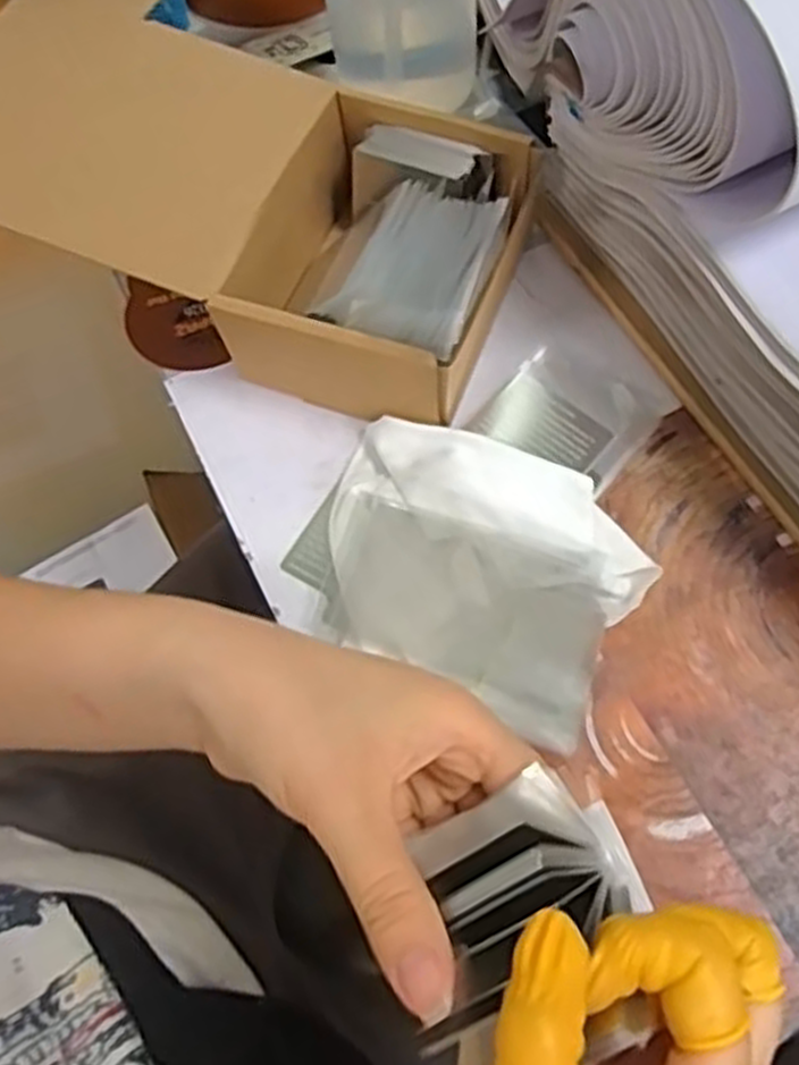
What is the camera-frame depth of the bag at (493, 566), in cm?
34.5
